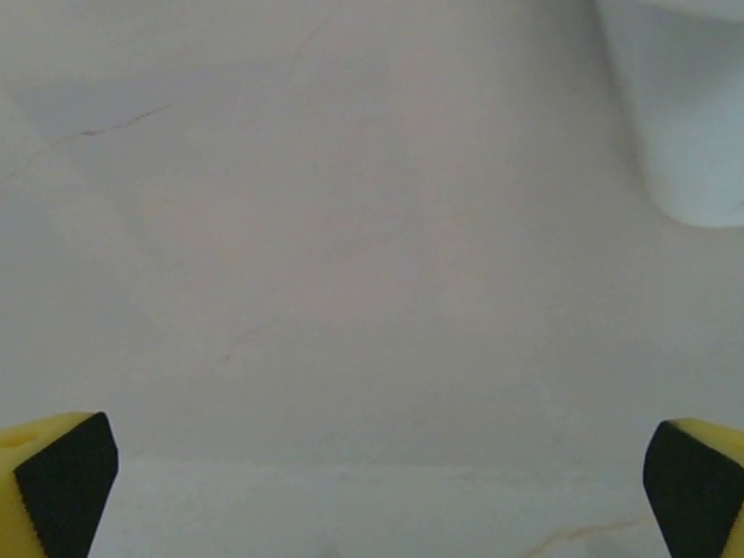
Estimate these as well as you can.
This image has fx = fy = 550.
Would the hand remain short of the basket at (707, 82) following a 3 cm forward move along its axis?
yes

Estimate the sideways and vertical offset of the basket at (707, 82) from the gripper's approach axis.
right: 0.07 m, up: 0.05 m

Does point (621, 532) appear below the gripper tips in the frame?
yes

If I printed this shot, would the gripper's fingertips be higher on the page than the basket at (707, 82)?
no

